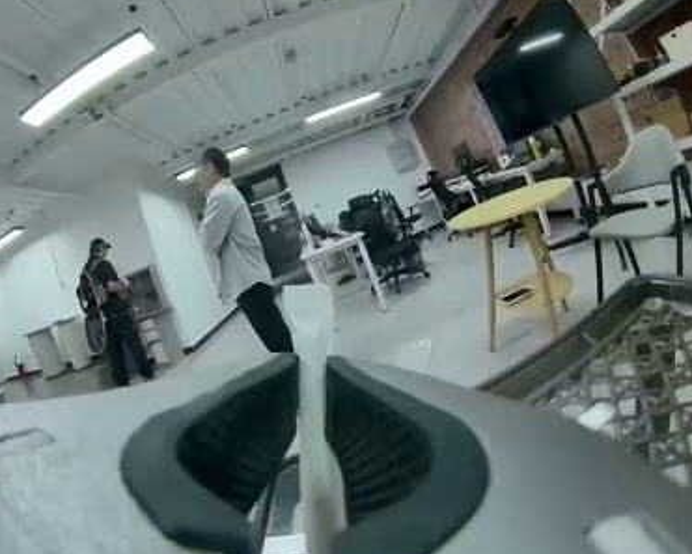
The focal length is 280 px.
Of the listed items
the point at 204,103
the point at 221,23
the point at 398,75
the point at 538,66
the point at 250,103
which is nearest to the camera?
the point at 538,66

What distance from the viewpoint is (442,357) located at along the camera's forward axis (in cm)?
163.3

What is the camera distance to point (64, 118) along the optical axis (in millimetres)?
1697

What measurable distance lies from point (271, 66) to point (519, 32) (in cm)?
255.9

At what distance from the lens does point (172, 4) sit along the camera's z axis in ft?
4.01

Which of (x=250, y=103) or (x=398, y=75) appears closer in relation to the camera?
(x=250, y=103)

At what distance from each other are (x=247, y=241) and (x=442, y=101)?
4.42 metres

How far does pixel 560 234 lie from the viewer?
2.48 meters

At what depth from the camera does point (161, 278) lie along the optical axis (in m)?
3.33

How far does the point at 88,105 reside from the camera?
5.733ft

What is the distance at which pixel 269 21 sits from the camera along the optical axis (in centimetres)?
179.6

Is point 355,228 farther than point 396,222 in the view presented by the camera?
No

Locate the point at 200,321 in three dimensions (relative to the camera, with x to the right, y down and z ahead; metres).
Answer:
(-2.137, 0.732, 3.921)

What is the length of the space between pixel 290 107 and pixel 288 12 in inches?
80.24

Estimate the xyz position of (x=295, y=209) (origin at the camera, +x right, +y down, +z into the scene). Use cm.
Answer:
(-88.7, -117.8, 481.9)

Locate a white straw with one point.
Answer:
(312,437)

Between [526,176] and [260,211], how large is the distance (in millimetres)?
4111

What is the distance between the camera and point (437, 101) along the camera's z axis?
4259 mm
